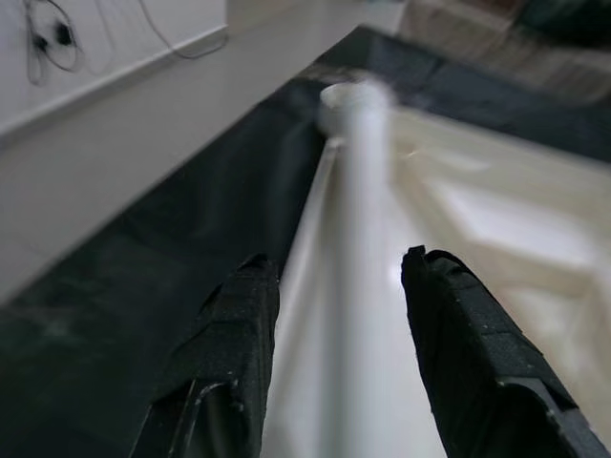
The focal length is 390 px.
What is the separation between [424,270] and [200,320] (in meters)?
0.05

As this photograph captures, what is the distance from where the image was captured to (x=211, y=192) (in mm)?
292

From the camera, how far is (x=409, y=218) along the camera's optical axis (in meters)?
0.29

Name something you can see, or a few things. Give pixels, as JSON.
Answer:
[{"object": "white table leg", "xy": [358, 248]}]

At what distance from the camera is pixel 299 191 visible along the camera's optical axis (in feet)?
1.00

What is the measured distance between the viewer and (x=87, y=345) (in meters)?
0.20

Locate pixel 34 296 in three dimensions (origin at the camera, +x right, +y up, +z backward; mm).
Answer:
(-150, -39, -212)

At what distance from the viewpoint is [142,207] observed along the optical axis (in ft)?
0.88

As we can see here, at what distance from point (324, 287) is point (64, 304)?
148 millimetres

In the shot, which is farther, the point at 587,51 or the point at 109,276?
the point at 587,51

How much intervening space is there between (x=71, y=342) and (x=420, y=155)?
0.29m

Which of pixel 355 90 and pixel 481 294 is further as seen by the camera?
pixel 355 90

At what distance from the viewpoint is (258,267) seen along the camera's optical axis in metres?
0.09

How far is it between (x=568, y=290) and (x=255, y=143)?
10.33 inches

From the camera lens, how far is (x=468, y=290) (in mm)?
76

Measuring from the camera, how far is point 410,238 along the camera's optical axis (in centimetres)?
27.6

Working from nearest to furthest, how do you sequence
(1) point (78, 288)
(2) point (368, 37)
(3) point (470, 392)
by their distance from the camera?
(3) point (470, 392) < (1) point (78, 288) < (2) point (368, 37)

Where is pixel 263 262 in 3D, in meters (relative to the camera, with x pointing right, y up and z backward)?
(-0.011, -0.009, -0.094)
